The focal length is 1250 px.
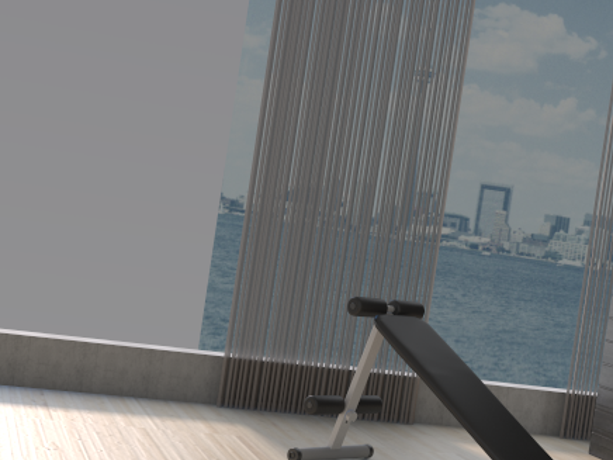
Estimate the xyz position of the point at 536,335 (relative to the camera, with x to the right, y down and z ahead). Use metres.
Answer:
(6.63, 3.05, 35.54)

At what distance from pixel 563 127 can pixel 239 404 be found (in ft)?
98.9

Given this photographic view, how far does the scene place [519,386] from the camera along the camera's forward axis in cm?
726

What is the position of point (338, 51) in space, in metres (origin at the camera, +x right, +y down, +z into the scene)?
(0.17, -0.96, 6.77)

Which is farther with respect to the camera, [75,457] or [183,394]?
[183,394]

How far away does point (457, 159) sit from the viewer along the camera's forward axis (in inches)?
1430

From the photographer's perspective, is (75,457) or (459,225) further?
(459,225)

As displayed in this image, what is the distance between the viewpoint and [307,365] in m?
6.78

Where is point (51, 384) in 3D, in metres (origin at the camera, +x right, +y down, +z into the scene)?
(-1.29, 0.79, 6.50)

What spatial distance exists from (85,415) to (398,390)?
1.84 m

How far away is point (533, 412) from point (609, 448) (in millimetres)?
766

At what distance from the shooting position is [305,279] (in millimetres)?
6737

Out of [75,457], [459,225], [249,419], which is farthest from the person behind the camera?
[459,225]

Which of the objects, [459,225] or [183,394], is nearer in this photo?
[183,394]

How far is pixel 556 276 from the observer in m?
35.4

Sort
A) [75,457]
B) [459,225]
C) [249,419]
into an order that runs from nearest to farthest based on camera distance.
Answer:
[75,457] < [249,419] < [459,225]

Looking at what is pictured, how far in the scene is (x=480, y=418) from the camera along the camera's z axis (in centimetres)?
487

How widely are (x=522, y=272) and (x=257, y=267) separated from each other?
1171 inches

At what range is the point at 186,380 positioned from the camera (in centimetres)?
667

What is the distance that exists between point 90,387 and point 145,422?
2.51 feet

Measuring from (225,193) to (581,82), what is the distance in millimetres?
11118

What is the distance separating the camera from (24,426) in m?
5.40

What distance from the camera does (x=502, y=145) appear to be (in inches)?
1417
